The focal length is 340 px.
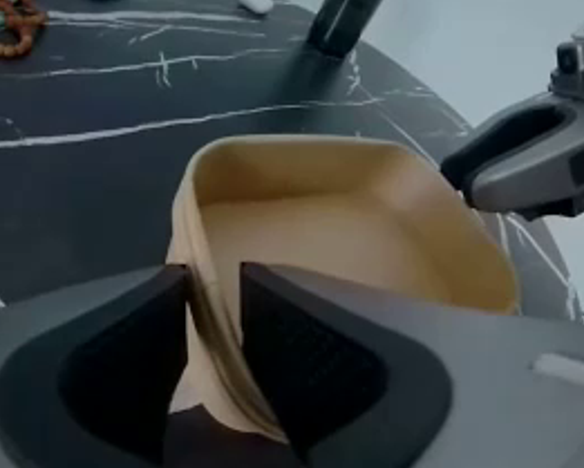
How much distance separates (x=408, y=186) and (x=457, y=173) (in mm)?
53

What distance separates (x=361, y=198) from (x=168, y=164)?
12.0 cm

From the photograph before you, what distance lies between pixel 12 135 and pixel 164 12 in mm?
256

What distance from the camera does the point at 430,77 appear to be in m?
0.854

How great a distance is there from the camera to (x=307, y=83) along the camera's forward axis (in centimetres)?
35.3

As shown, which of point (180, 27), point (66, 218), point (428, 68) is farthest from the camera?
point (428, 68)

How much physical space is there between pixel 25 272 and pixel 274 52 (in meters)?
0.351

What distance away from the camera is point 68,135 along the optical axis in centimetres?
17.0

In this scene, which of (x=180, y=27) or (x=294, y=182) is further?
(x=180, y=27)

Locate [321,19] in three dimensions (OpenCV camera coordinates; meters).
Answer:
(0.054, -0.293, 0.416)

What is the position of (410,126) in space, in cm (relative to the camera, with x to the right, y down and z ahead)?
(15.1, -12.4, 40.9)

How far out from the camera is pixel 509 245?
1.141 ft

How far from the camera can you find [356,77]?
43.2 cm

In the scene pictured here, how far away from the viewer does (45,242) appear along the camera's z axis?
138 millimetres

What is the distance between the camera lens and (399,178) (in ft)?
0.684

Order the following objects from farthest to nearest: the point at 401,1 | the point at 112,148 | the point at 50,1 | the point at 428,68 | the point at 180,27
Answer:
the point at 428,68 → the point at 401,1 → the point at 180,27 → the point at 50,1 → the point at 112,148

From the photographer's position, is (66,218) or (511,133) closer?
(66,218)

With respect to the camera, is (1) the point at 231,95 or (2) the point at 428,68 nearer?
(1) the point at 231,95

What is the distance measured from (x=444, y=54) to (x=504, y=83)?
0.203 meters

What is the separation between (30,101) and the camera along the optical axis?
0.163 meters

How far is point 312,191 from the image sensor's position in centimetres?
19.5

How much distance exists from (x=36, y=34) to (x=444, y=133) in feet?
1.614

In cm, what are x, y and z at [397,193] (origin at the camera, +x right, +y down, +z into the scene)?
(6.4, -2.2, 21.2)
